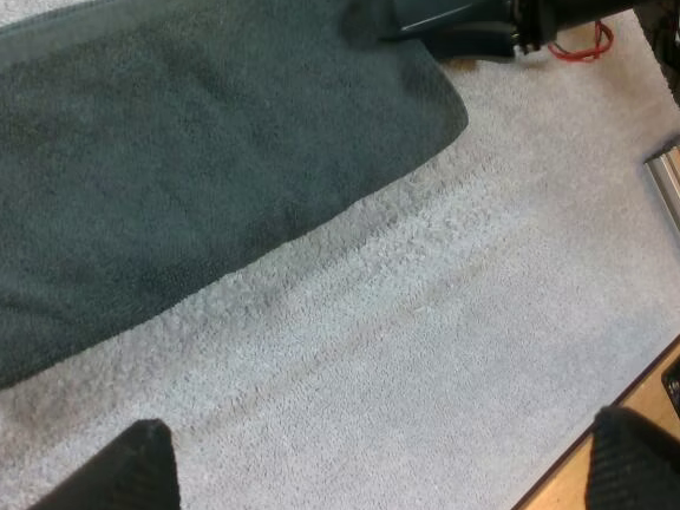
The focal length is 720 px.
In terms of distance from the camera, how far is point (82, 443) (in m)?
0.287

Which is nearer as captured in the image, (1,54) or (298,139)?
(1,54)

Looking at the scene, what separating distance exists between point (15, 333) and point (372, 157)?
199mm

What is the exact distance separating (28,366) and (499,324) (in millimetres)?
259

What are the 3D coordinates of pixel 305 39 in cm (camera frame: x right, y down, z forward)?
(-1.8, -11.4, 38.6)

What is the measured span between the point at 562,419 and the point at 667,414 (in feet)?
0.345

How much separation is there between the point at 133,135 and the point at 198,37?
63 mm

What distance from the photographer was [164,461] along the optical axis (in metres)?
0.095

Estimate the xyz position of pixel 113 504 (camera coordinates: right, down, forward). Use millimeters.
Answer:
(-24, 27, 78)

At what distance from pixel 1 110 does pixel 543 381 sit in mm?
326

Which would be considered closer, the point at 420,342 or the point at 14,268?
the point at 14,268

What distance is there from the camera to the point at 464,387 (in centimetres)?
40.0

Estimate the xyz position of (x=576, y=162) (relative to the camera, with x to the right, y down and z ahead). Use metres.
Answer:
(0.161, -0.063, 0.490)

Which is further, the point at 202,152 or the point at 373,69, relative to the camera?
the point at 373,69

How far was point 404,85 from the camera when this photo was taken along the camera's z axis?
0.414 m

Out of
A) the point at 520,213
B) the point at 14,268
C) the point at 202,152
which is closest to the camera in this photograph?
the point at 14,268

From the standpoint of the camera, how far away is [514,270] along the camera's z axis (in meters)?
0.441

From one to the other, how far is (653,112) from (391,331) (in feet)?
1.017

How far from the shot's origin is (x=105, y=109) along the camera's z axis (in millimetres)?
322

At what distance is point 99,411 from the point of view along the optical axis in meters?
0.293

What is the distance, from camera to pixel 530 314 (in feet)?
1.448

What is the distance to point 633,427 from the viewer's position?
0.290 ft

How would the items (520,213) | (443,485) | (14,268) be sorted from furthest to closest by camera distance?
(520,213), (443,485), (14,268)
